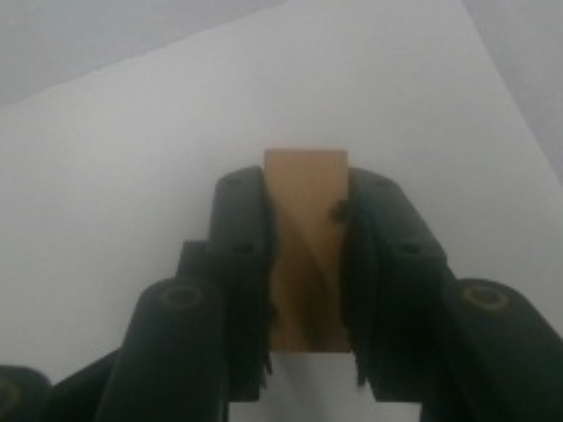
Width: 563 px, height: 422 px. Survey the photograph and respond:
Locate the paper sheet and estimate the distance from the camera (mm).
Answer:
(107, 225), 114 mm

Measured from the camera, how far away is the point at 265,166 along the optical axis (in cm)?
10.5

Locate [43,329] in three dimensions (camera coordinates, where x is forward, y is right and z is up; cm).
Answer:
(11.0, -5.0, -2.5)

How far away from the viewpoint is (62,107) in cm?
11.9

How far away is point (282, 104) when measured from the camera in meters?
0.12

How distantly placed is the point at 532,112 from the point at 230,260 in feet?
0.28

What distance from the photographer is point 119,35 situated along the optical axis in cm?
12.4

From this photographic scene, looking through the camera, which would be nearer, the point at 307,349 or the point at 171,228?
the point at 307,349

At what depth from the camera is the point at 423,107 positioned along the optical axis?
4.79 inches

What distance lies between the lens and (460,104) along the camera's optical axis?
0.401 ft

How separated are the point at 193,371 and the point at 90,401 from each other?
16mm

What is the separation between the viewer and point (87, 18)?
12.5cm

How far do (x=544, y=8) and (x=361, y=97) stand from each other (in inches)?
1.95

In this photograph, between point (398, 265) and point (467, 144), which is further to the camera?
point (467, 144)

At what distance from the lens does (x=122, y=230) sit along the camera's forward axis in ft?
0.38

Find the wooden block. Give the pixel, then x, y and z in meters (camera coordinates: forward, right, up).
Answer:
[307,238], at (0.096, 0.004, -0.005)

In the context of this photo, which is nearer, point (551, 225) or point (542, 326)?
point (542, 326)

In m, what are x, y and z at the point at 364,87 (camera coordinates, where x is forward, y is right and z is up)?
(0.122, 0.019, 0.028)
